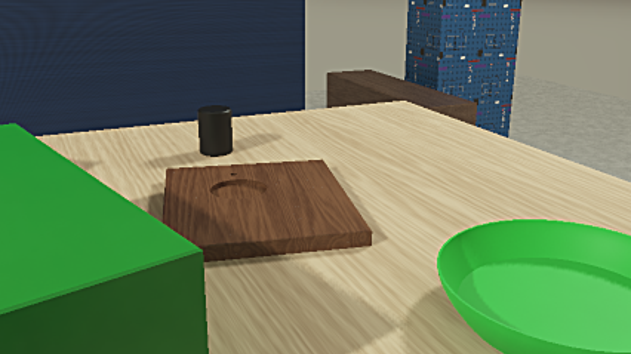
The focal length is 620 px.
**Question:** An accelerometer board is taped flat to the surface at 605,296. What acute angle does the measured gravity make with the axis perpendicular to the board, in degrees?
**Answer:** 0

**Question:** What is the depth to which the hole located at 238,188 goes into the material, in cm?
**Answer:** 0.3

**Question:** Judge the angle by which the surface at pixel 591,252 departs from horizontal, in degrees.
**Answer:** 56

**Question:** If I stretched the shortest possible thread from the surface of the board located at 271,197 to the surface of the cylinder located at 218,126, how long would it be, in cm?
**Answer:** 4.7

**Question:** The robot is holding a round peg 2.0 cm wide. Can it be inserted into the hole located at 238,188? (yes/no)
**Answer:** yes

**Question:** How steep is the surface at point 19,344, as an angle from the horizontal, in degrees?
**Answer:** 90

